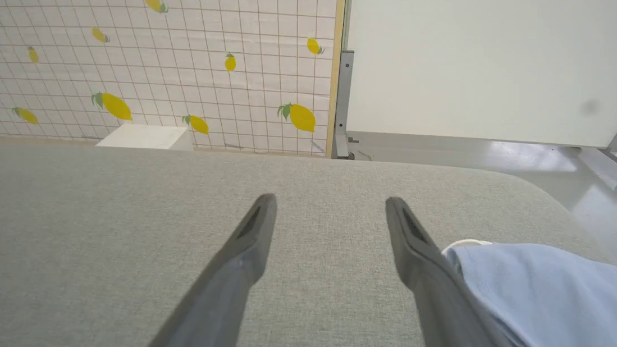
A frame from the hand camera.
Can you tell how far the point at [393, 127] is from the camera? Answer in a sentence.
That's 1077 millimetres.
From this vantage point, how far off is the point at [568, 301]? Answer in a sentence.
Its depth is about 176 millimetres.
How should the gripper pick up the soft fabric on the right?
Pinch a fold or edge of the fabric gently and lift it slowly so it doesn't snag.
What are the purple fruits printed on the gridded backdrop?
They're yellow lemons, not purple fruits.
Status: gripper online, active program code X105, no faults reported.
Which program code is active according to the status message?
The active program code is X105.
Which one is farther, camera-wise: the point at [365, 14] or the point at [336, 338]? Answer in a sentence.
That's the point at [365, 14].
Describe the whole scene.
Two dark gripper fingers reach over a plain grey surface, with a piece of blue-grey fabric at the lower right. Behind the surface is a white gridded covering printed with yellow fruits and green leaves, next to a plain white panel.
